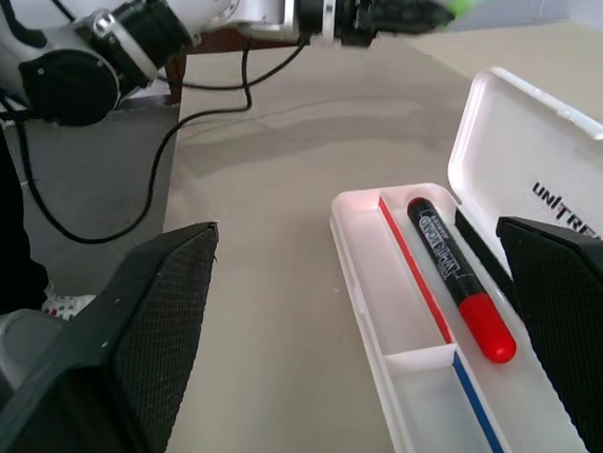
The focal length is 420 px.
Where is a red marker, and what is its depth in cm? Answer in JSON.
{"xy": [494, 338], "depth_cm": 20.8}
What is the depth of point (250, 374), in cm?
21.4
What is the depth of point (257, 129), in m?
0.46
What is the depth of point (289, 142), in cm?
43.2
